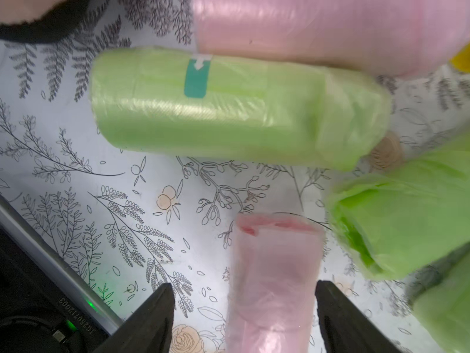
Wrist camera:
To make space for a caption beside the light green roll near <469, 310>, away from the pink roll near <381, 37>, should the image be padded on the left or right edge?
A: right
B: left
A
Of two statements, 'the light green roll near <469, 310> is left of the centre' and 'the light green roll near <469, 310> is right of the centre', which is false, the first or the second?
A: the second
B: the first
B
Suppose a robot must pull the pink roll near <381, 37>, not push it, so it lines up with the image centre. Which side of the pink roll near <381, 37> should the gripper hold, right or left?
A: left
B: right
A
